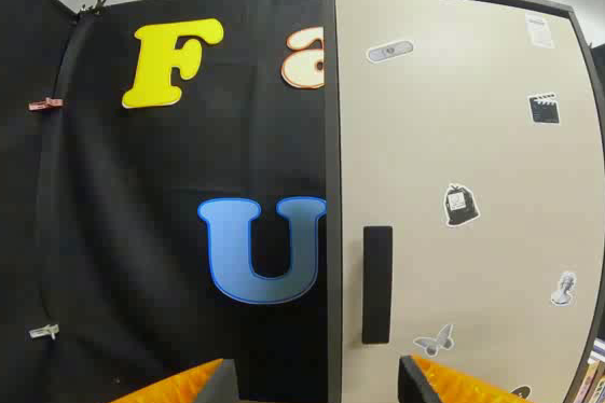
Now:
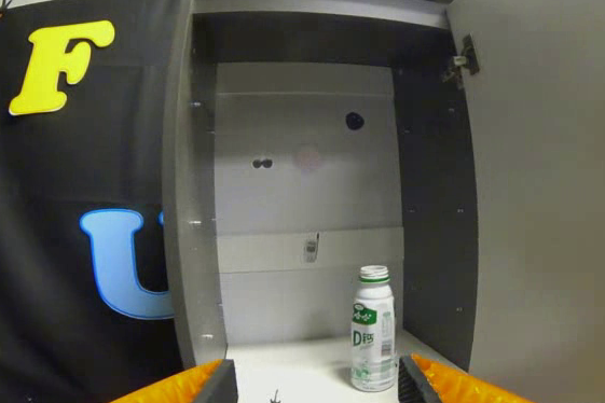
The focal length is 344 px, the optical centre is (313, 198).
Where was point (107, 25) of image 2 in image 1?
[215, 23]
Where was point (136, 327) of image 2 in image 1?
[250, 311]
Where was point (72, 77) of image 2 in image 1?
[186, 72]
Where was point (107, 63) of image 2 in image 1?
[217, 59]
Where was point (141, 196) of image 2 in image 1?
[261, 187]
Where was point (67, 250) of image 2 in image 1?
[183, 237]
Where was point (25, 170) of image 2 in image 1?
[139, 161]
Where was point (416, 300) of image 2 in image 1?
hidden
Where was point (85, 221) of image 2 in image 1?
[203, 210]
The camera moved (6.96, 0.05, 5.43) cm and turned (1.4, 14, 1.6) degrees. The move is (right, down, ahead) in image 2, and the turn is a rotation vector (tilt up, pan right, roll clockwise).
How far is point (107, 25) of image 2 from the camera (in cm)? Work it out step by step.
Match in image 1: (215, 23)
Lens distortion: too large to triangulate
Estimated depth: about 72.7 cm
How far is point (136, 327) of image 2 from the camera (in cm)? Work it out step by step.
Match in image 1: (250, 311)
Lens distortion: too large to triangulate
Estimated depth: about 69.3 cm
